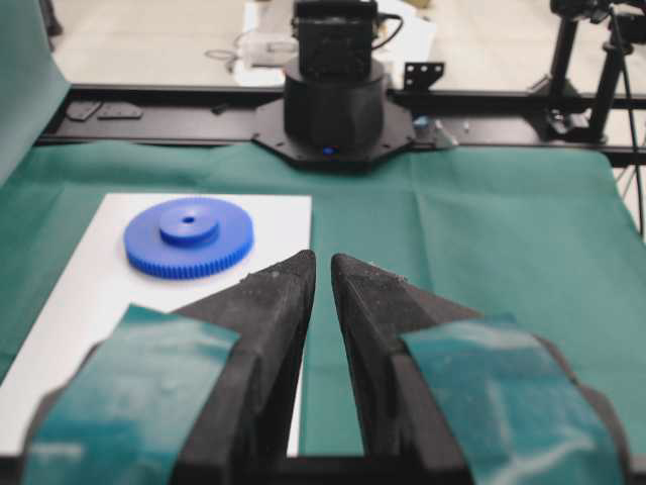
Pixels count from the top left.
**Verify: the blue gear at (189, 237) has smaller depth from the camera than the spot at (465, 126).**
yep

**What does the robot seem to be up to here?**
Probably getting ready to pick up a gear

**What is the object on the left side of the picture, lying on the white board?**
It is a blue plastic gear with a smaller raised gear on top.

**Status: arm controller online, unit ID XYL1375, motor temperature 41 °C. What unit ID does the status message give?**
The unit ID is XYL1375.

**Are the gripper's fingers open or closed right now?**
Slightly open

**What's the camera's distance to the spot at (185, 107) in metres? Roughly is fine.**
0.94 meters

